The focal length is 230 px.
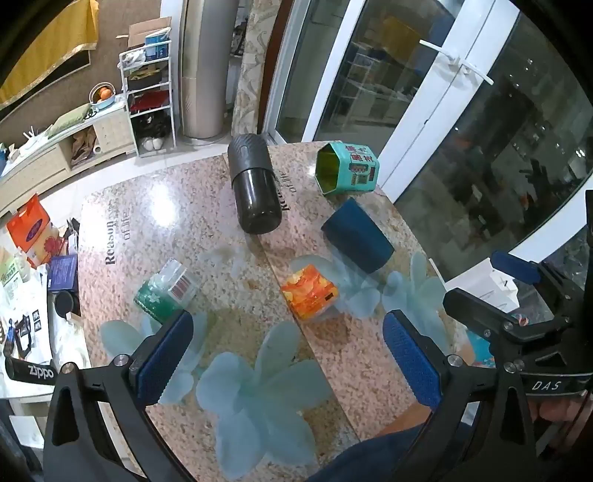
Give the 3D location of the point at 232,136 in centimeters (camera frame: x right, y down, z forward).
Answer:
(-45.7, -85.2, 157.9)

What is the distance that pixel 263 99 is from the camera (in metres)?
1.425

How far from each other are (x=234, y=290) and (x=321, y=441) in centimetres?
26.0

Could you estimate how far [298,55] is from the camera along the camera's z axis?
115.4cm

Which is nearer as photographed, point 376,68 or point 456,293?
point 456,293

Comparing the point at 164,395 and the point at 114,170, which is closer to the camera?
the point at 164,395

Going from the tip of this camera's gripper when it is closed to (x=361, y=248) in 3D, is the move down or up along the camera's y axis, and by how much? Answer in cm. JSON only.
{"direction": "up", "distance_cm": 3.1}

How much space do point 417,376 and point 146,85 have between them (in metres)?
1.644

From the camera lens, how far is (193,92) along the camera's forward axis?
1181 millimetres

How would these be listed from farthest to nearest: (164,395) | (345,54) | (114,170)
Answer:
(114,170) → (345,54) → (164,395)

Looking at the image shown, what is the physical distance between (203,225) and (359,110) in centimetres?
223.0

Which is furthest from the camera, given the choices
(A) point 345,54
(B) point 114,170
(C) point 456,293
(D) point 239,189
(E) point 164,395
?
(B) point 114,170

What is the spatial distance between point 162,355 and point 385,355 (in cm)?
34.2

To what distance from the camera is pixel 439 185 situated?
3.059 feet

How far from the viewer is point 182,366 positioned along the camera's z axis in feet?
0.811

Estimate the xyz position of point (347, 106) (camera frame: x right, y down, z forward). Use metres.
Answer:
(0.542, -1.357, 1.856)

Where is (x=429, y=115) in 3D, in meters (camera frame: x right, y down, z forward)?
(0.477, -0.453, 0.584)

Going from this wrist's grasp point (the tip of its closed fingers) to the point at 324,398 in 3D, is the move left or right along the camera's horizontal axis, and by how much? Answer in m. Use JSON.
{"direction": "right", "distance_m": 0.046}

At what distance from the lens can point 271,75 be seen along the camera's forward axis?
4.149 feet

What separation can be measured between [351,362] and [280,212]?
25.2 cm

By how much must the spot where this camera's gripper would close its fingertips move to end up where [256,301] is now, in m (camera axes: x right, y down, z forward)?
(-0.051, 0.045, 0.187)

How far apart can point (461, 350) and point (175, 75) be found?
6.290 feet

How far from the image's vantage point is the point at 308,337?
0.308 meters

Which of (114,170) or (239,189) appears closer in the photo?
(239,189)

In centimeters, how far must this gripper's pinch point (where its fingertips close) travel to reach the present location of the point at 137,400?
9.8

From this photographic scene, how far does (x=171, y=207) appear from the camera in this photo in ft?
1.175

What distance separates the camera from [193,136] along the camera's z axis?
149.3 cm
